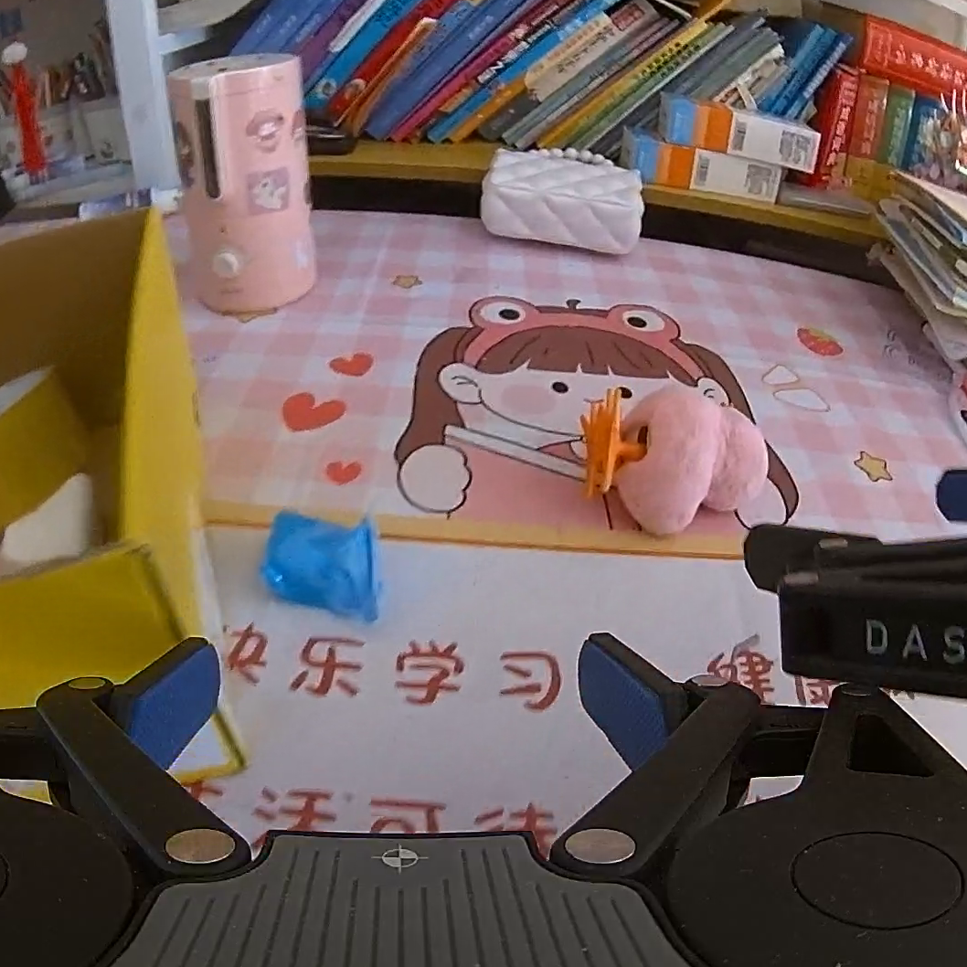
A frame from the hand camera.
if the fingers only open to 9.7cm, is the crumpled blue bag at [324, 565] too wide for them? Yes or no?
no
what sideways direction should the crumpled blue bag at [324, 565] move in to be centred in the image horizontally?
right
